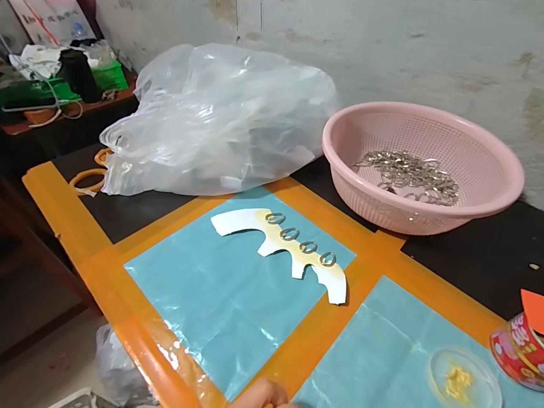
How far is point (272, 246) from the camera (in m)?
0.40
